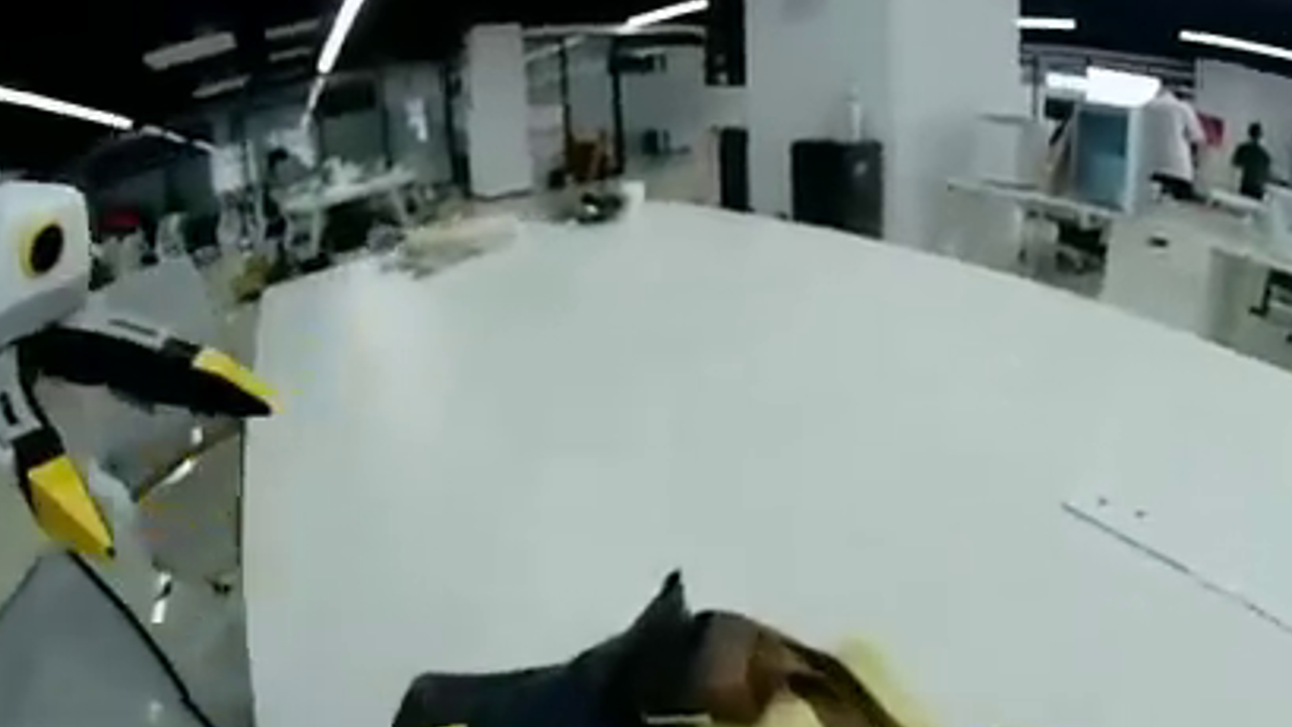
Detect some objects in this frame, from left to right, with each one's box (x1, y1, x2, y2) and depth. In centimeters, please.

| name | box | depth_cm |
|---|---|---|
| white office chair | [281, 190, 325, 262] | 451.8 |
| white drawer cabinet | [1102, 221, 1213, 335] | 191.0 |

